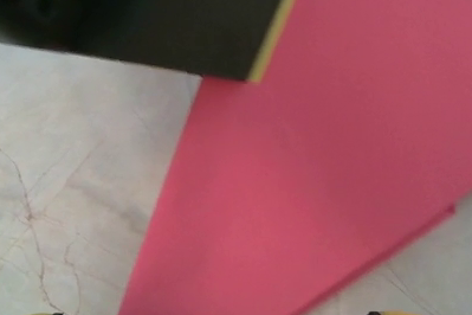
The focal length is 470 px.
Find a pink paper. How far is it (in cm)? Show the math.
Location: (409, 83)
Edge pixels: (198, 91), (343, 283)
Size in pixels = sqrt((343 - 198)^2 + (283 - 91)^2) = 241 px
Real size: about 7.4 cm
Depth = focal length * real size / size in pixels = 470 * 7.4 / 241 = 14.4 cm
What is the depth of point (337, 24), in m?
0.156
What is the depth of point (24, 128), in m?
0.182
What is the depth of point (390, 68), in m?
0.155
